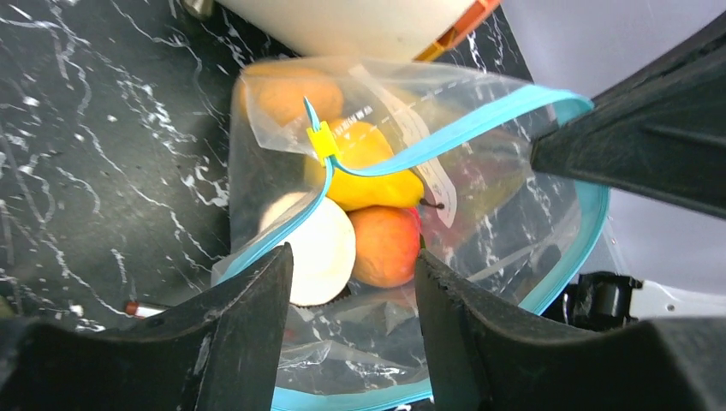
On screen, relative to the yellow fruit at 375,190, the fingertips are lower.
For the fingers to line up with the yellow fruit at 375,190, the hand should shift 1.5cm right.
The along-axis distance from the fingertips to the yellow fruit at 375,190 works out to 9.7cm.
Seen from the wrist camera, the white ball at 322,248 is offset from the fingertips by 2.2cm left.
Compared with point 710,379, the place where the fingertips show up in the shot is higher.
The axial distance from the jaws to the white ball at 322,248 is 5.9cm.
